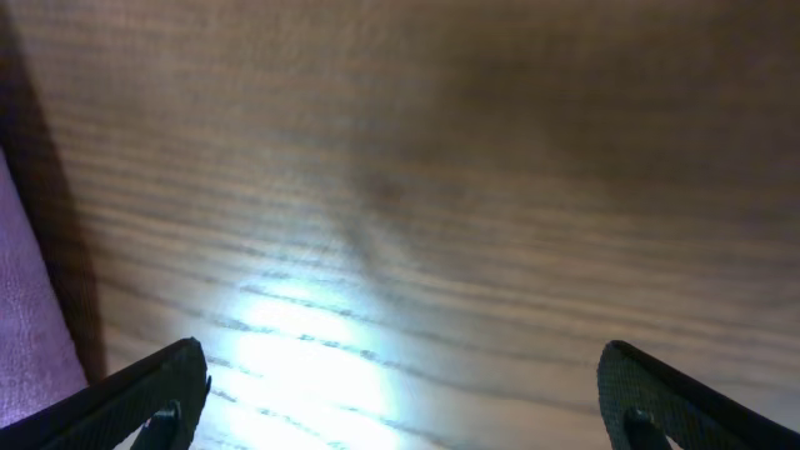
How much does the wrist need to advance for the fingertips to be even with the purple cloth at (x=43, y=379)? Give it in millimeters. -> Close to 48mm.
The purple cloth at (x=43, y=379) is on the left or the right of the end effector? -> Left, I think.
